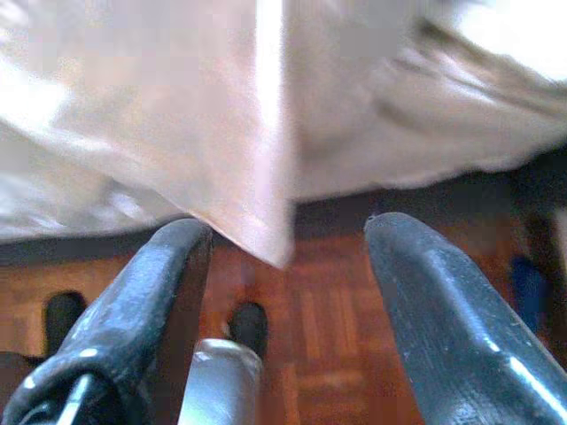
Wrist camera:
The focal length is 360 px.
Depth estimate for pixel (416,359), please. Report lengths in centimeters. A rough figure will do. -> 7 centimeters.
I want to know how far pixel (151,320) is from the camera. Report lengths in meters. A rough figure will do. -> 0.06 meters.
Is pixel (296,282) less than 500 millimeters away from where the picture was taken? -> No.
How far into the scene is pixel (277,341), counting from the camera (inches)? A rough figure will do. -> 27 inches.
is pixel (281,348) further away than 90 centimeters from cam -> No.
